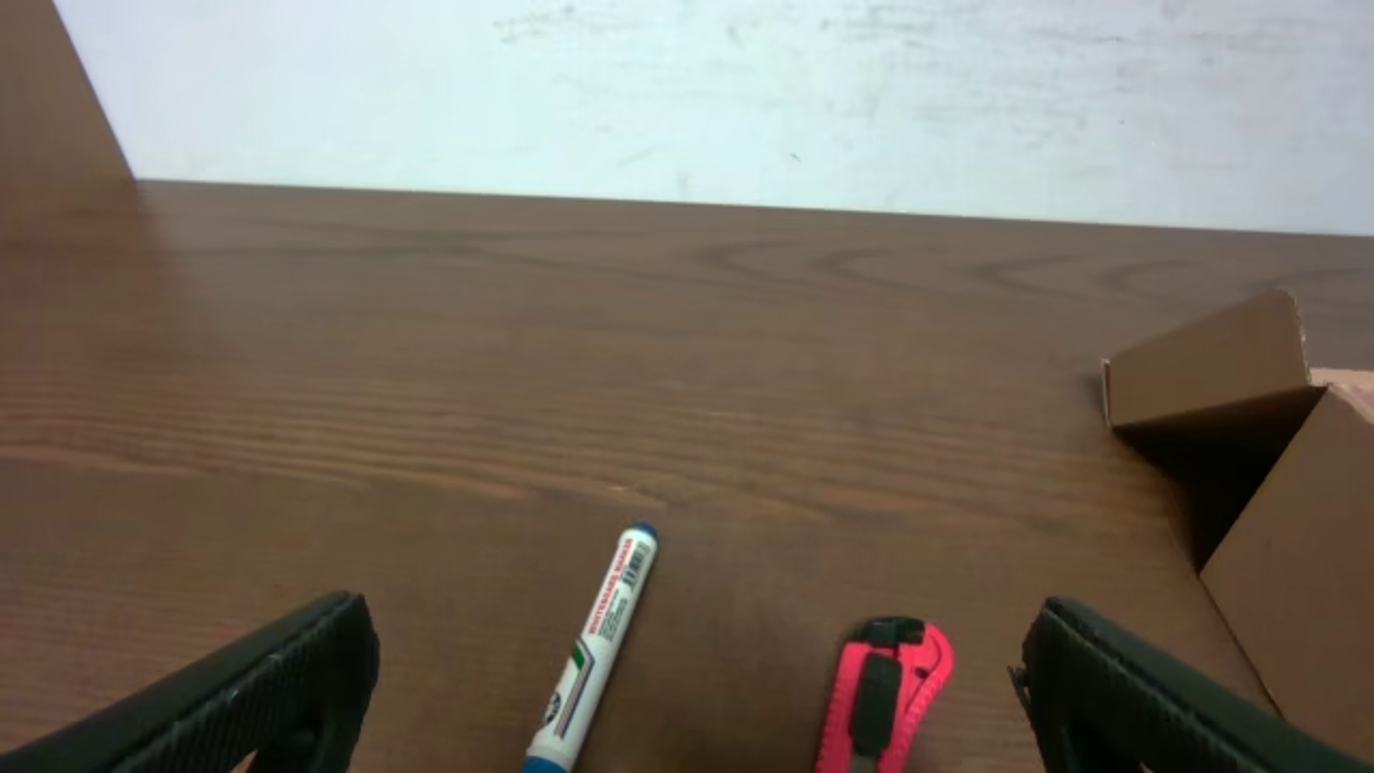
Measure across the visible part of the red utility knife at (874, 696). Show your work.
Real span ≈ 3.1 cm
Endpoints: (833, 687), (925, 709)
Span in pixels = √((925 − 833)² + (709 − 687)²) = 95 px
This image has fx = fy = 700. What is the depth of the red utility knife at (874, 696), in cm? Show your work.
Distance = focal length × real span / span in pixels = 700 × 3.1 / 95 = 22.8 cm
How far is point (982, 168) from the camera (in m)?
0.546
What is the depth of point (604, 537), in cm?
30.0
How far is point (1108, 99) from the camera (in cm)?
50.8
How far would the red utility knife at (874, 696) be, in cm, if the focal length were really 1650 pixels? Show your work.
Distance = focal length × real span / span in pixels = 1650 × 3.1 / 95 = 53.8 cm
